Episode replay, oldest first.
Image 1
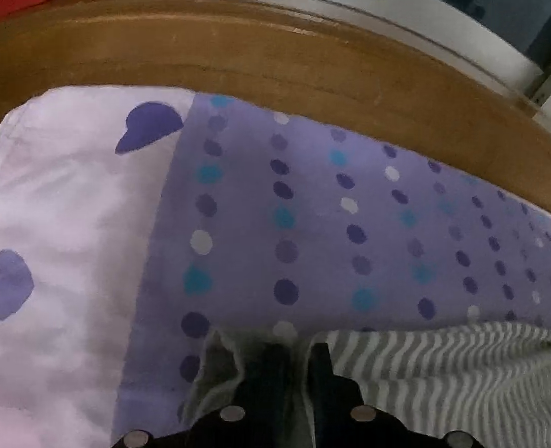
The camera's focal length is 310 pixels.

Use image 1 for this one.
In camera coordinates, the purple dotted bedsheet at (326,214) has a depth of 17 cm.
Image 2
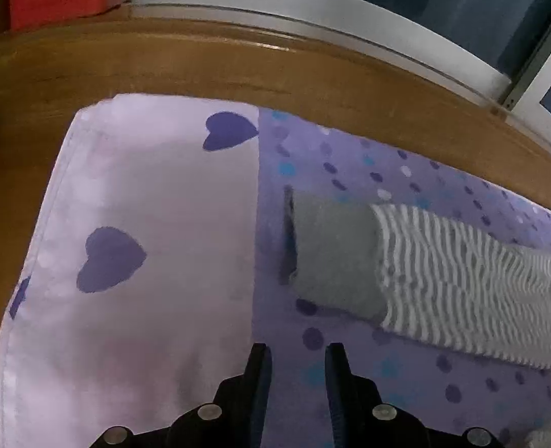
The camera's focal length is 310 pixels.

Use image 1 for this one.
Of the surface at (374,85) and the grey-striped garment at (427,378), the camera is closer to the grey-striped garment at (427,378).
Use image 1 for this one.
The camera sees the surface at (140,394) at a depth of 10 cm.
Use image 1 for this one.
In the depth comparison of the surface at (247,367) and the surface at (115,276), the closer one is the surface at (247,367).
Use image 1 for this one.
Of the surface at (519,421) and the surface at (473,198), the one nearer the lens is the surface at (519,421).
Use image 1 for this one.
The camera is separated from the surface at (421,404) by 11 cm.
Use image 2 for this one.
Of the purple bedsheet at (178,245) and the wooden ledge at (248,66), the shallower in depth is the purple bedsheet.
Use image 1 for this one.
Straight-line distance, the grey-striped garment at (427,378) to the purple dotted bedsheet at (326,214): 10 cm.
